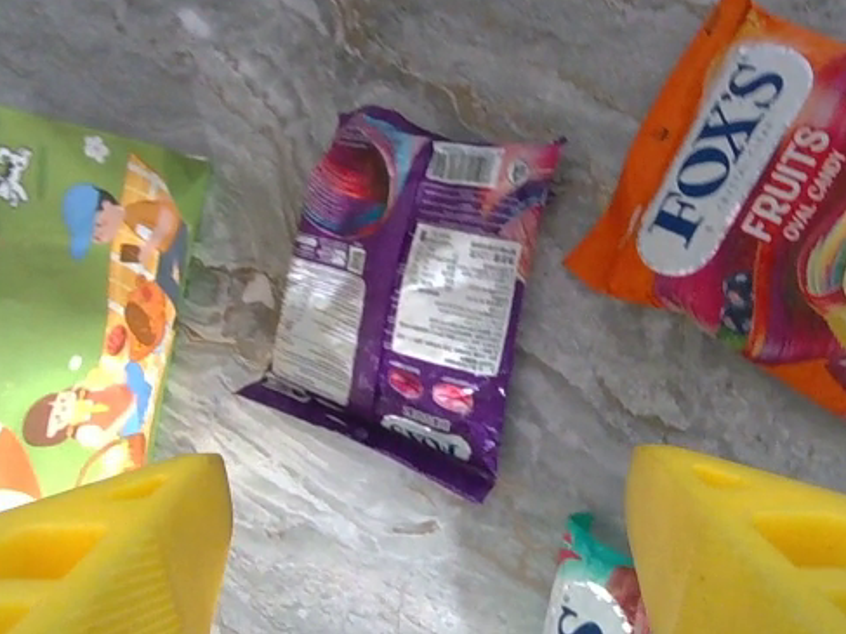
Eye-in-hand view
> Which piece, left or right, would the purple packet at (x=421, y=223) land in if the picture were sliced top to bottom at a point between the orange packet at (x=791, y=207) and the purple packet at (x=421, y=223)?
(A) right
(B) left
(B)
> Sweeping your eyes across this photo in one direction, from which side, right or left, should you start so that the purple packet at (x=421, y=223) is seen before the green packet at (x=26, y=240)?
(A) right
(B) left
(A)
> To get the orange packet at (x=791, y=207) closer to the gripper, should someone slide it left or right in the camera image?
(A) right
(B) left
(B)
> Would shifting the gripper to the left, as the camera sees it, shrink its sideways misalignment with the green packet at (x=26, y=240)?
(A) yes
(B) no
(A)
